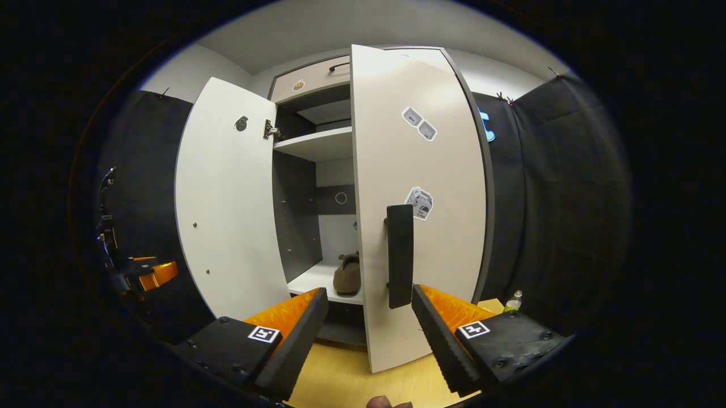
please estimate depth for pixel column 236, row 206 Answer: ~29.7 centimetres.
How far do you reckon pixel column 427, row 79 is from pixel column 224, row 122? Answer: ~42.1 centimetres.
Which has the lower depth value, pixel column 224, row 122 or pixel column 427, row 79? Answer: Pixel column 224, row 122.
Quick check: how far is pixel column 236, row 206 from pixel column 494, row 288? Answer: ~134.8 centimetres.
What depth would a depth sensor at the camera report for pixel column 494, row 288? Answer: ~83.6 centimetres.
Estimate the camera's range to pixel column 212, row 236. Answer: ~23.3 centimetres.
